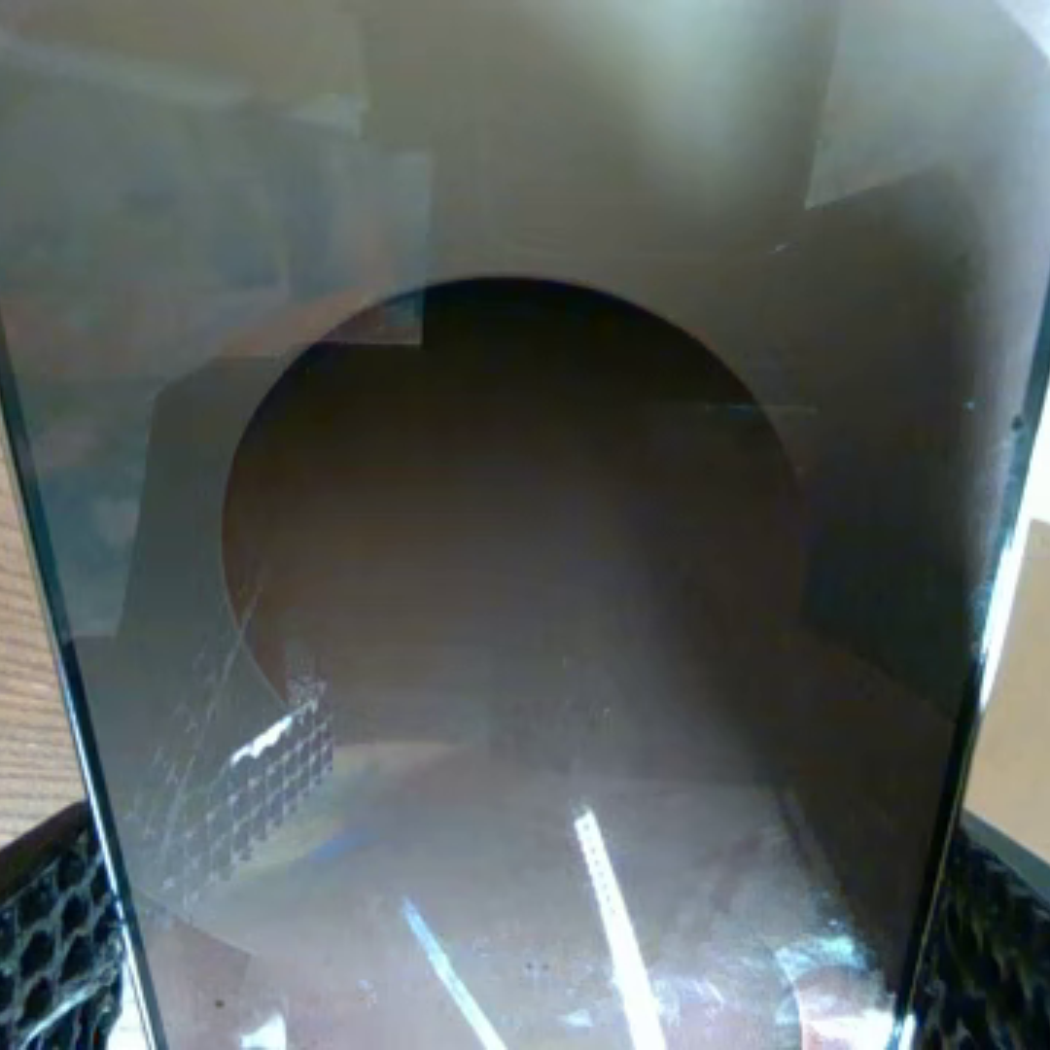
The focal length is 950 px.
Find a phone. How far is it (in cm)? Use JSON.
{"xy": [523, 304], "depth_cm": 7.1}
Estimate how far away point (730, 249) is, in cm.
6.9
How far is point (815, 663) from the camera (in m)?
0.081
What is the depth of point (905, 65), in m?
0.062
